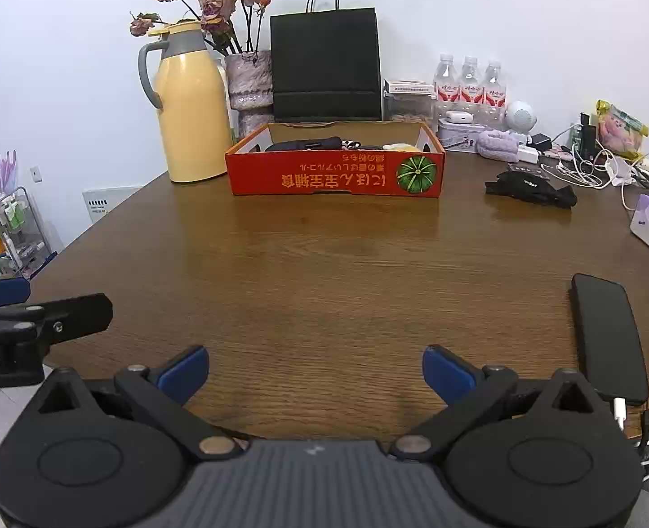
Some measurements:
Input: Is pixel column 458, row 310 less than 7 inches away from where the picture was taken?
Output: no
Input: Is pixel column 258, row 91 less than 20 inches away from where the picture was taken?
Output: no
Input: Is pixel column 175, row 185 less than 10 inches away from where the picture was taken?
Output: no
Input: Is pixel column 216, row 337 less than 14 inches away from where the picture was taken?
Output: yes
Input: Is pixel column 115, row 168 less than 100 inches away from where the picture was taken?
Output: yes
Input: Is pixel column 199, row 260 less than 6 inches away from where the picture was taken?
Output: no
Input: Let me check the distance from pixel column 258, row 91 to pixel column 458, row 310. Use inches. Just the number.
Output: 27.2
